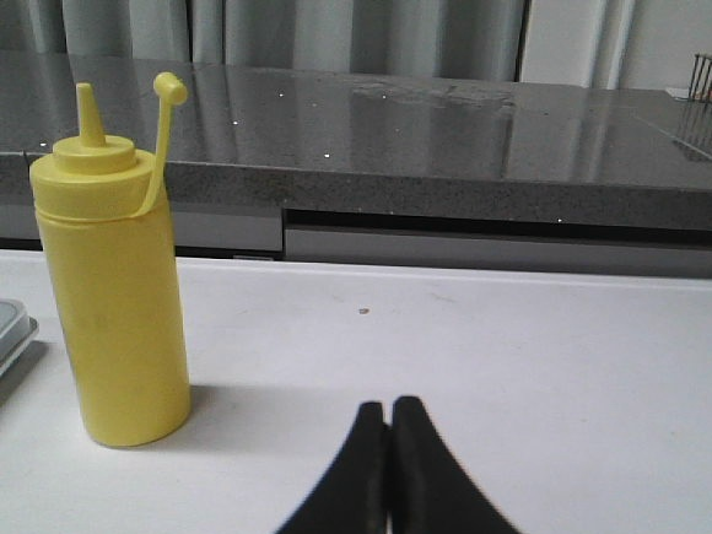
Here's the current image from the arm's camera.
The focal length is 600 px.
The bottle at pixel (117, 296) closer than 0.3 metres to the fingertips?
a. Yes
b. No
a
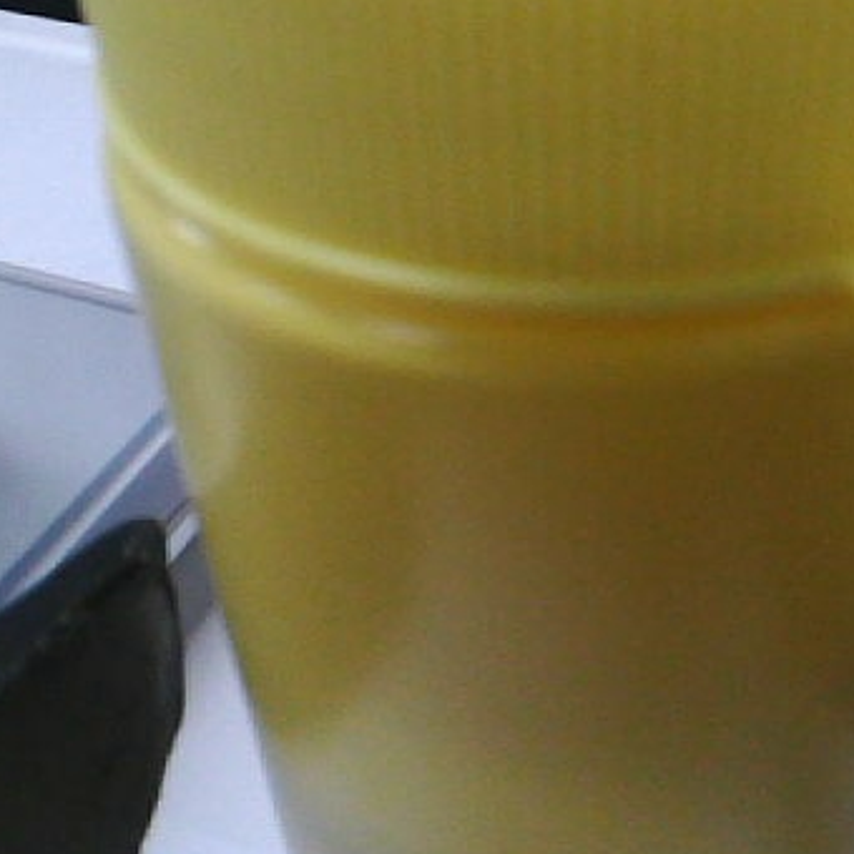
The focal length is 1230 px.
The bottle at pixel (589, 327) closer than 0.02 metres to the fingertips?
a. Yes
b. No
b
